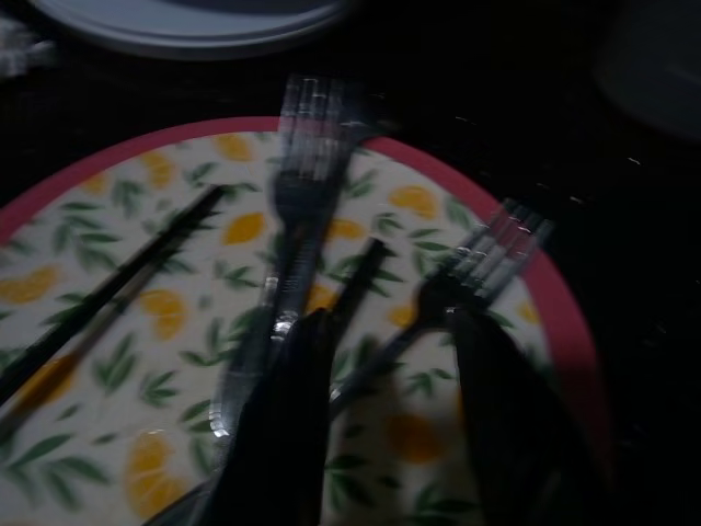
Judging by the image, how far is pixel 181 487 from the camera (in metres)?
0.123

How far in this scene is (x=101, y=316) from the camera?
0.149 meters

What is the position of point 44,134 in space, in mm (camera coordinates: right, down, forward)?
(-150, -60, 212)

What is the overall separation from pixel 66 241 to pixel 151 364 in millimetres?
61

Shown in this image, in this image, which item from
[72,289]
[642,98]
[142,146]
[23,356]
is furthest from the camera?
[642,98]

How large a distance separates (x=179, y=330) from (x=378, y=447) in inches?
2.98

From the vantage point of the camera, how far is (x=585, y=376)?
136mm

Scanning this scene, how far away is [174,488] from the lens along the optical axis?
4.81 inches

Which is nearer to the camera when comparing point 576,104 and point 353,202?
point 353,202

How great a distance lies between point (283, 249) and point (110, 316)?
0.208 feet

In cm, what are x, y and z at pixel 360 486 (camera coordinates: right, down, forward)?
(0.2, 6.4, 12.4)

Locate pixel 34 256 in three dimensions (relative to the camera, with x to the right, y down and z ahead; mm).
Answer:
(-114, -1, 156)

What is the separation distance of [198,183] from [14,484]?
116 millimetres

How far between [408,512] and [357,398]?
3.4 cm

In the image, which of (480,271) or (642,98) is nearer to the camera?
(480,271)

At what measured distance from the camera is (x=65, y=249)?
16.0 centimetres

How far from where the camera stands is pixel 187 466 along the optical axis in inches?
4.94

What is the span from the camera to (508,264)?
16.0 cm

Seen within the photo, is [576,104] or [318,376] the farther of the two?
[576,104]

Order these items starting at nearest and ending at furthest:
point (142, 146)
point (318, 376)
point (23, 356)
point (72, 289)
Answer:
point (318, 376) < point (23, 356) < point (72, 289) < point (142, 146)

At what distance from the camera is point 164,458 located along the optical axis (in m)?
0.126

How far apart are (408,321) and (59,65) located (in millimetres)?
241

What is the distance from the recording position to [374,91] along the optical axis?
23.7 cm
